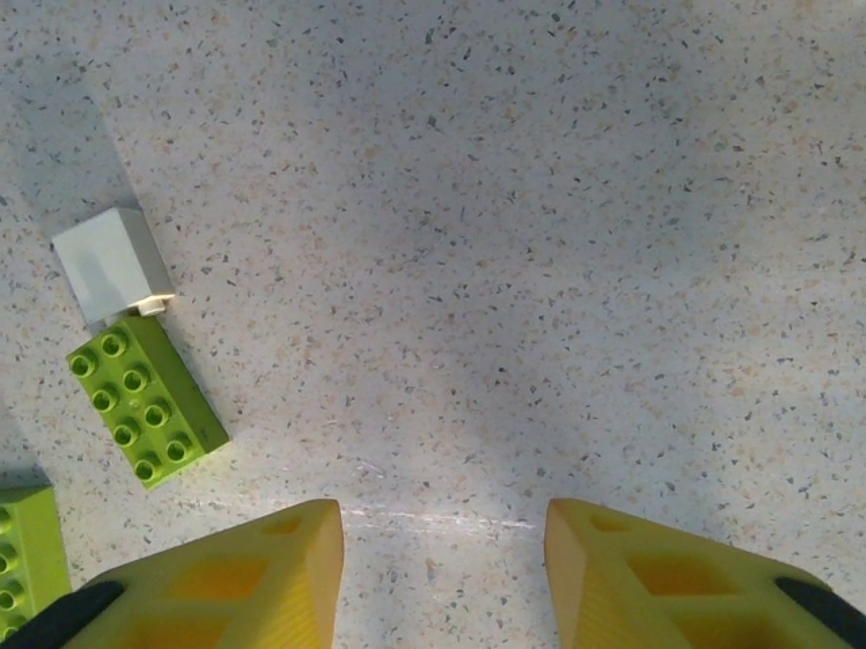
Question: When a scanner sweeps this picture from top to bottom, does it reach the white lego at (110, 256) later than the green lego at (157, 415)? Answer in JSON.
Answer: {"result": "no"}

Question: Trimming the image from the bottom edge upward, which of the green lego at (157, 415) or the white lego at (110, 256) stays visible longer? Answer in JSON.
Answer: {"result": "the white lego"}

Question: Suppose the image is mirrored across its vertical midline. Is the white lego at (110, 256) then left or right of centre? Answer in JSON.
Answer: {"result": "right"}

